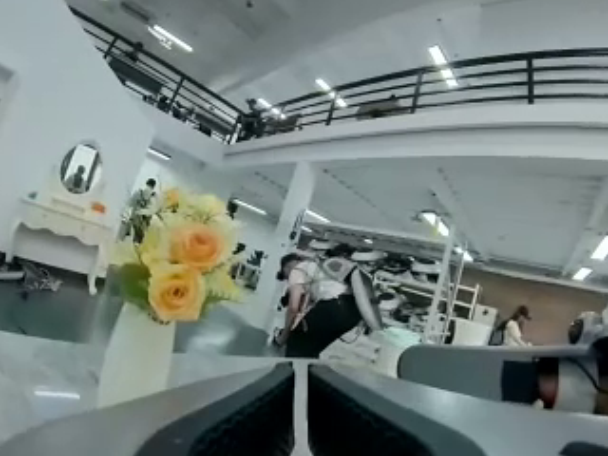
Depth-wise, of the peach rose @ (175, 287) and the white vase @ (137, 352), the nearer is the peach rose.
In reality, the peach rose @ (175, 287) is 3.9 cm wide.
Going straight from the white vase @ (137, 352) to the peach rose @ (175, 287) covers 14.0 cm.
